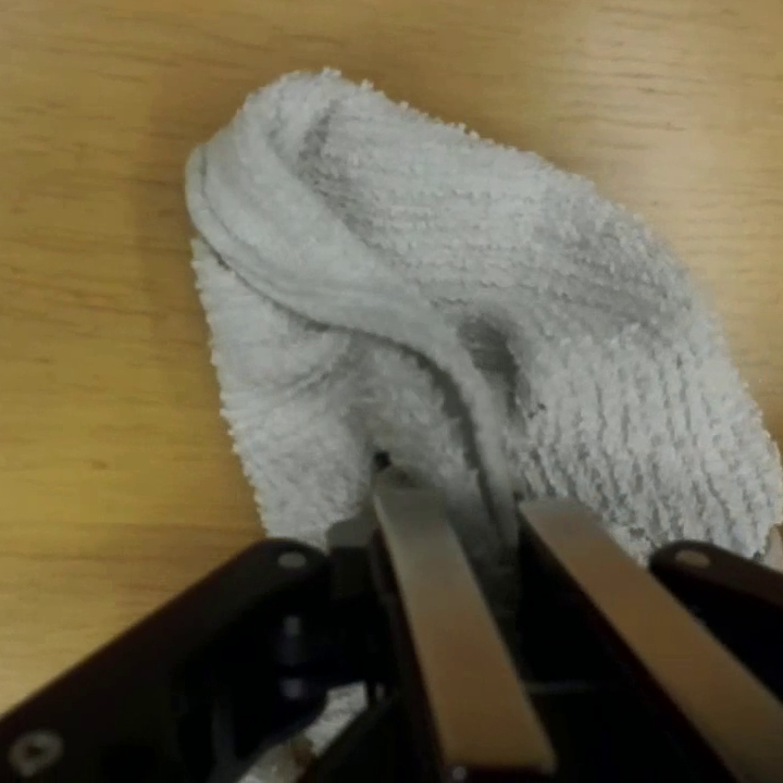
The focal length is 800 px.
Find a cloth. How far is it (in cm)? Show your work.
Position in the image: (465, 327)
Endpoints: (211, 345), (707, 305)
Span in pixels = sqrt((707 - 211)**2 + (345 - 305)**2) = 498 px
True span ~ 9.5 cm
Depth = focal length * true span / span in pixels = 800 * 9.5 / 498 = 15.3 cm
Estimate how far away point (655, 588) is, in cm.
10.6
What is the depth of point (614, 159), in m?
0.187
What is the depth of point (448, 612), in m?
0.098
